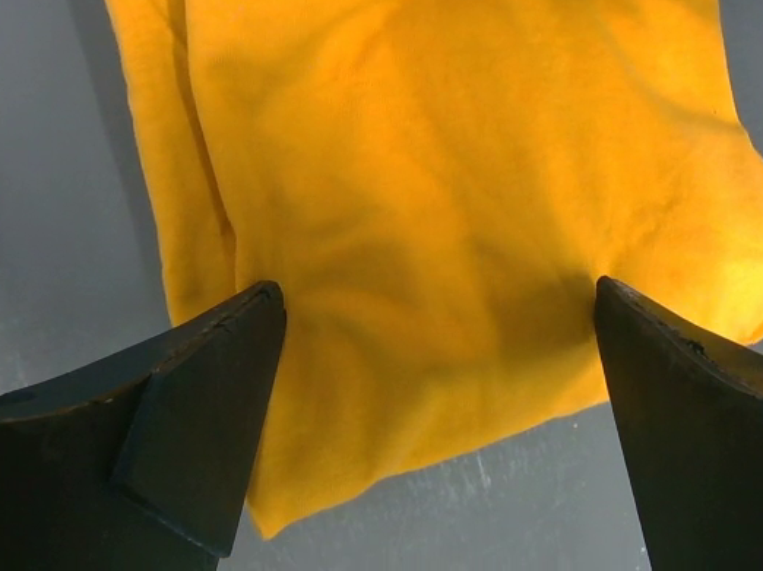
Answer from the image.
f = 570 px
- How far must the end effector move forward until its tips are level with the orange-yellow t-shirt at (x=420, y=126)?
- 3.4 cm
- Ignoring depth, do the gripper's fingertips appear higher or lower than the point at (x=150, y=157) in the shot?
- Lower
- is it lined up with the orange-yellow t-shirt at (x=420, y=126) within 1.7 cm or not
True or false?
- False
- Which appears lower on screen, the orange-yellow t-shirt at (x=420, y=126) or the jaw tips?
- The jaw tips
